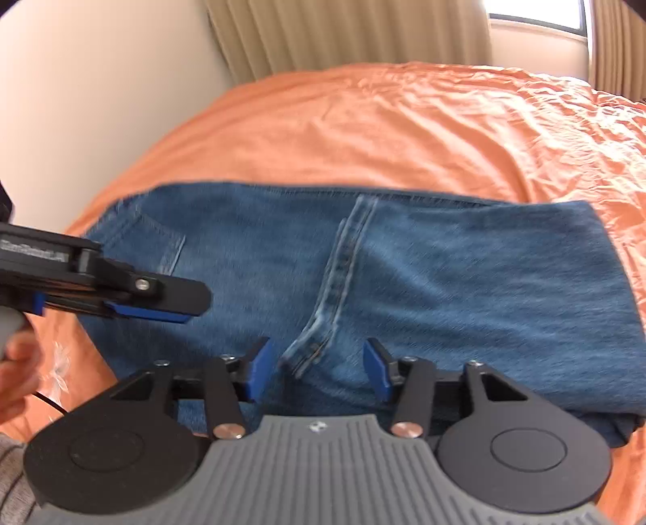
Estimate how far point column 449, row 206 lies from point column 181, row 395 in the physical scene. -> Somewhere around 26.3 centimetres.
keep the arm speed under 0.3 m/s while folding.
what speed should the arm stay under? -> 0.3 m/s
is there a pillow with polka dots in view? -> no, there's no polka dot pillow in view.
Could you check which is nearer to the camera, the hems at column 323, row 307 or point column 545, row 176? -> The nearer one is the hems at column 323, row 307.
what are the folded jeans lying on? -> an orange sheet
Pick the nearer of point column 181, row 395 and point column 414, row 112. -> The nearer one is point column 181, row 395.
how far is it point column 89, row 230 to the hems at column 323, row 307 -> They're about 41.1 centimetres apart.
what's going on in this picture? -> a gripper with black and blue fingers is held in front of folded blue jeans lying on an orange sheet, with another gripper and part of a hand at the left.
